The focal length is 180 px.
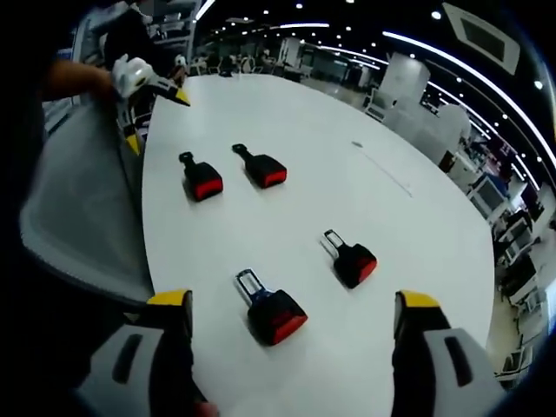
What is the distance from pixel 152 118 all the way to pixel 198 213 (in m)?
0.51

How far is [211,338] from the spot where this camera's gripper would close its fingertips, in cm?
11.0

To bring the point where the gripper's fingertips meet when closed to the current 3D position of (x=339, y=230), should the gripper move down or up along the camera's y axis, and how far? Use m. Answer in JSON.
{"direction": "up", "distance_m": 0.032}

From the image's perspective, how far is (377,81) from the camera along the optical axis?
11.338ft

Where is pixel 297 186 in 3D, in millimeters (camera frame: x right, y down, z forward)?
(25, -47, 333)

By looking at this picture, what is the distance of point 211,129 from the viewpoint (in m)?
0.43

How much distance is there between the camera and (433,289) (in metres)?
0.24

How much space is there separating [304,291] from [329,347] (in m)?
0.08

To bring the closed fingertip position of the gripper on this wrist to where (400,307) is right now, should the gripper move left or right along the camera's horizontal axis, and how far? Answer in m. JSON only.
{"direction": "right", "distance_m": 0.065}

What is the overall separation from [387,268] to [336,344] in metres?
0.15

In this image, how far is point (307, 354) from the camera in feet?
0.52

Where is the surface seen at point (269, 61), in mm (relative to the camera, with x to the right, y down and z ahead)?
(-443, -4777, 4373)

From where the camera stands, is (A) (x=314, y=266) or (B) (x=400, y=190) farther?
(B) (x=400, y=190)

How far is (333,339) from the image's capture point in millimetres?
172

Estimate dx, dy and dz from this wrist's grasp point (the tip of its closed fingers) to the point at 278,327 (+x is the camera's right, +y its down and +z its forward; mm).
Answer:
(-9, 46, 23)

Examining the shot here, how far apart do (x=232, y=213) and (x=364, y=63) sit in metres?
5.53

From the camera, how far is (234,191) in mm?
294

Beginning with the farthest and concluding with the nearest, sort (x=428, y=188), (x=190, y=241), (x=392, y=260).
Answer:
1. (x=428, y=188)
2. (x=392, y=260)
3. (x=190, y=241)

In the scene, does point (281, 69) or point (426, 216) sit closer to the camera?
point (426, 216)

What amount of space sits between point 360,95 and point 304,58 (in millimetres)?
2159

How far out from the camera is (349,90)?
4087 millimetres

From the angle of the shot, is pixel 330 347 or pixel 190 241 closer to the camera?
pixel 330 347

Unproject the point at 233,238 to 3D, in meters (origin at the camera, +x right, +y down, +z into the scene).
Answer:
(-0.067, 0.035, 0.238)

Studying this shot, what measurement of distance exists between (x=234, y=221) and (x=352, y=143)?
0.47 meters

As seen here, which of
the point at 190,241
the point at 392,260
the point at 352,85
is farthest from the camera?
the point at 352,85

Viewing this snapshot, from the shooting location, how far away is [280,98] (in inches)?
30.14

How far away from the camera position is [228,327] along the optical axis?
0.532ft
